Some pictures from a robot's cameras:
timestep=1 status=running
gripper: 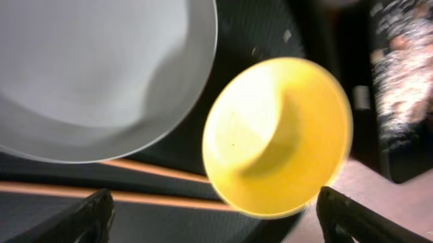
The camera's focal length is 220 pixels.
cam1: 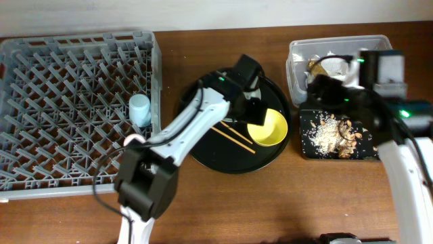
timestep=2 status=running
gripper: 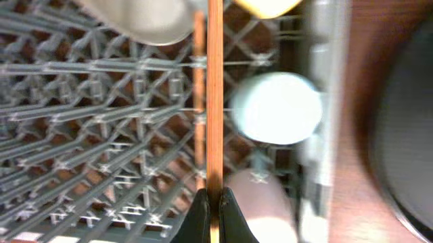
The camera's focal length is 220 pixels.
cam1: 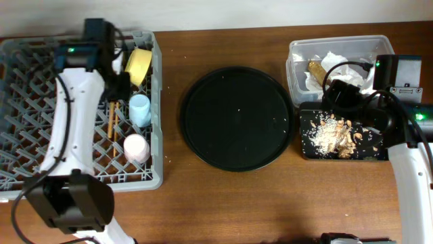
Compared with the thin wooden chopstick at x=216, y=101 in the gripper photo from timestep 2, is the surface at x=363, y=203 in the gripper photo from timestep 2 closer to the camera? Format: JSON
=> {"estimate": false}
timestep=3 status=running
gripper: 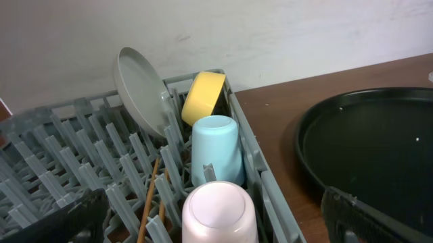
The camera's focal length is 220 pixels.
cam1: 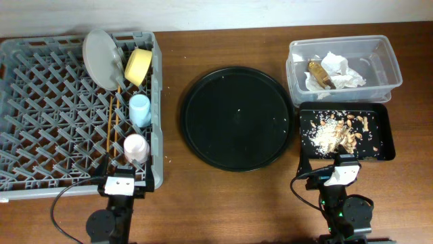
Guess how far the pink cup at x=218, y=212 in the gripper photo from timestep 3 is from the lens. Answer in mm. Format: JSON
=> {"estimate_mm": 171}
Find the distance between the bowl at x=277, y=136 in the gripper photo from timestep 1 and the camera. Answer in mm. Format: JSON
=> {"estimate_mm": 204}
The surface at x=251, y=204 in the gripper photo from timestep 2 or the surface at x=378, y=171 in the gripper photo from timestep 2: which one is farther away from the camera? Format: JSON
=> {"estimate": "surface at x=378, y=171 in the gripper photo from timestep 2"}
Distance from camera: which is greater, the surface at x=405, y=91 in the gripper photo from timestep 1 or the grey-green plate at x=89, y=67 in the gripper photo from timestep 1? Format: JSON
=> {"estimate": "surface at x=405, y=91 in the gripper photo from timestep 1"}
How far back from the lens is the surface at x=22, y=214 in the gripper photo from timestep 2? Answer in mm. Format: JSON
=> {"estimate_mm": 322}
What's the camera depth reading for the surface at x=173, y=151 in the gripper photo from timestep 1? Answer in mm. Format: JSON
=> {"estimate_mm": 187}
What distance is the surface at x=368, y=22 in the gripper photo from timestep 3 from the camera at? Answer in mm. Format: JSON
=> {"estimate_mm": 559}
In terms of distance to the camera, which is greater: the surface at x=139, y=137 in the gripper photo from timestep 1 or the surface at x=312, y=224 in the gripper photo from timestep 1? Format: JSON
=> {"estimate": "surface at x=312, y=224 in the gripper photo from timestep 1"}
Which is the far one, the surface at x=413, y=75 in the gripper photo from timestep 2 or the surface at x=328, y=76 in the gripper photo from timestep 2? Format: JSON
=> {"estimate": "surface at x=413, y=75 in the gripper photo from timestep 2"}
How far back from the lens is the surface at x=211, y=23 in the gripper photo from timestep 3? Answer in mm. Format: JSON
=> {"estimate_mm": 537}
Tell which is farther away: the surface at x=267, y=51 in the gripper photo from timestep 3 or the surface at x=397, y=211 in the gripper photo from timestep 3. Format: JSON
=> {"estimate": "surface at x=267, y=51 in the gripper photo from timestep 3"}
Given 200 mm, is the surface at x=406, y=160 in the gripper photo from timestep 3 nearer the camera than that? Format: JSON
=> {"estimate": false}
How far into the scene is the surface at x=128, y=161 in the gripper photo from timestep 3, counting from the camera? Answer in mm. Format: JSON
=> {"estimate_mm": 279}
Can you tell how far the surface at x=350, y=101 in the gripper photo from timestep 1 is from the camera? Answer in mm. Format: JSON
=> {"estimate_mm": 219}
